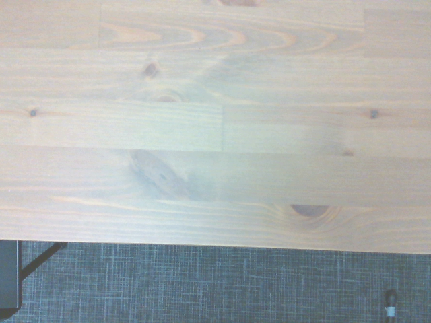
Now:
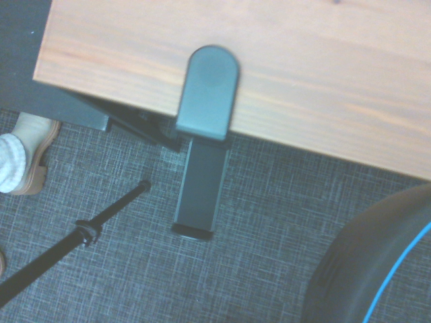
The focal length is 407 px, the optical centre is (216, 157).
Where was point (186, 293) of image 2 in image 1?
out of view
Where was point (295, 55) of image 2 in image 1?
[7, 169]
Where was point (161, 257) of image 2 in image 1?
[91, 305]
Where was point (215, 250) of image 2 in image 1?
[140, 286]
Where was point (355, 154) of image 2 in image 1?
[67, 235]
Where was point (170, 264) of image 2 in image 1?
[101, 309]
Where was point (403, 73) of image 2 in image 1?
[92, 164]
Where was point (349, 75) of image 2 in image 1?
[51, 175]
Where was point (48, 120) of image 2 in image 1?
out of view
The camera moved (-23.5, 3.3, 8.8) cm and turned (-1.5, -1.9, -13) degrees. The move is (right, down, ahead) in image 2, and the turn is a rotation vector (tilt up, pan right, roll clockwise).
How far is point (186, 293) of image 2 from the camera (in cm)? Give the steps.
In image 1: out of view, so can't triangulate
Depth by eye: about 103.4 cm
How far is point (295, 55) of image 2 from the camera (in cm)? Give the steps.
In image 1: (7, 169)
Lens distortion: small
With the camera's turn undone = (7, 169) rotated by (1.5, 1.9, 13) degrees = (27, 113)
Disparity in x = 27 - 295 = -268 px
Pixels from centre = 27 - 216 = -189 px
Depth = (focal length * move right - pixels from centre * move ahead) / disparity = (407 * (-23.5) - (-189) * 8.8) / (-268) = (-9564.5 - (-1663.2)) / (-268) = -7901.3 / (-268) = 29.5 cm
